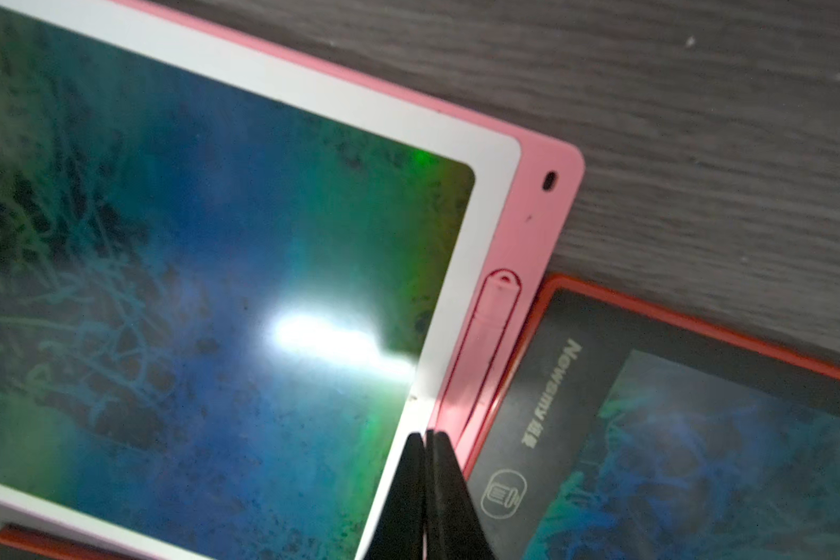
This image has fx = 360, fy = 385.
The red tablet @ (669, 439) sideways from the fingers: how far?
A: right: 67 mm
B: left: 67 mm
A: right: 67 mm

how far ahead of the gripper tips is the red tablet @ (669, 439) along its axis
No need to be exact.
7 mm

